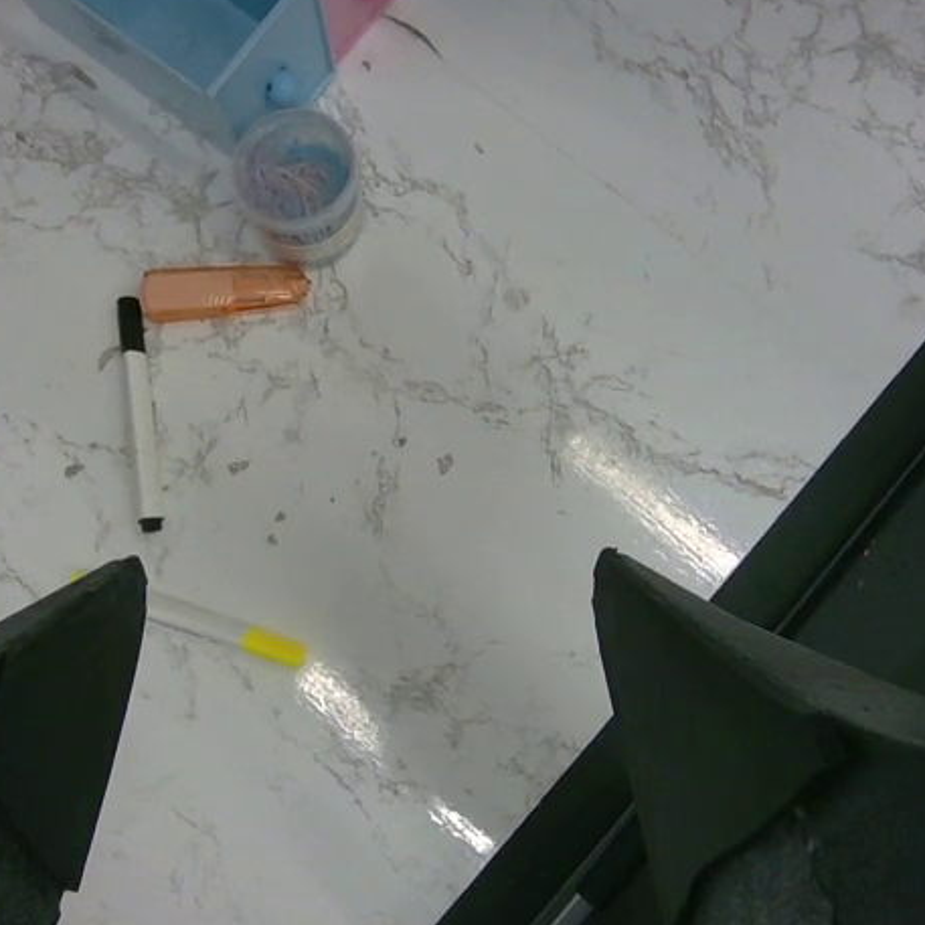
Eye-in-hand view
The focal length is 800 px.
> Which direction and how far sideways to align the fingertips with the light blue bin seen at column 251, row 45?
5.2 cm left, more or less.
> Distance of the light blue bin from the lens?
Somewhere near 35.2 cm.
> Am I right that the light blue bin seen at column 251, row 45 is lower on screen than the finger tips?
No.
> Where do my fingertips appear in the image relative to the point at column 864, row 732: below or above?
In the image, the fingertips are above the point at column 864, row 732.
